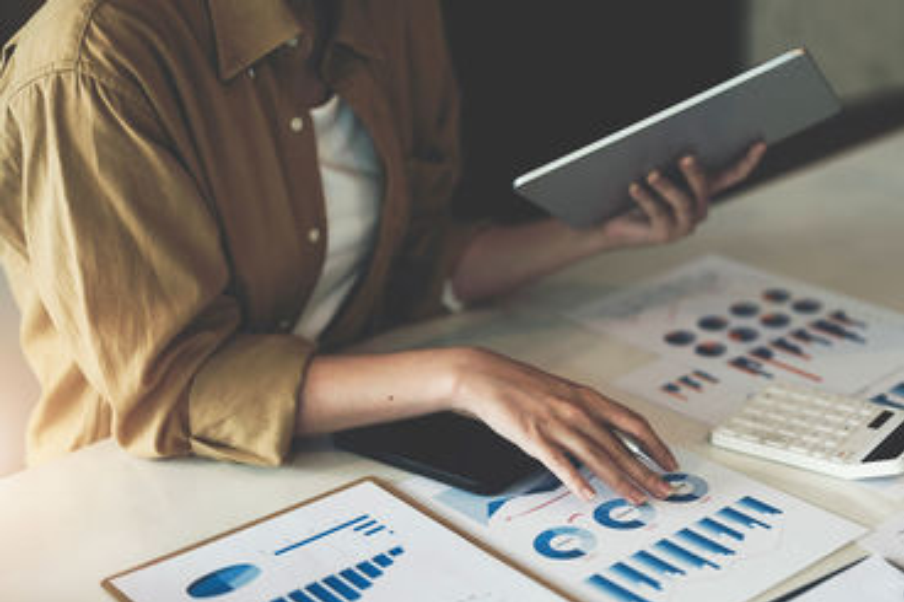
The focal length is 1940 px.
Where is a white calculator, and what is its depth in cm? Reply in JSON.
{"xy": [831, 433], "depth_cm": 128.3}
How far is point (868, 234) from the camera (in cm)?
167.9
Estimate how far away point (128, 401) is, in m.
1.29
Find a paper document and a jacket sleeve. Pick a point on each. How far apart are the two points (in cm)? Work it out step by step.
Paper document: at (652, 544), depth ≈ 118.8 cm
Jacket sleeve: at (143, 278), depth ≈ 127.9 cm
Gap across the image ≈ 37.2 cm
Depth gap = 127.9 − 118.8 = 9.1 cm
Total distance = √(gap across the image² + depth gap²) = √(37.2² + 9.1²) = 38.3 cm
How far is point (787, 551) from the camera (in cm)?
117.8
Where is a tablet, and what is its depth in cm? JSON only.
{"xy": [684, 133], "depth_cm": 143.0}
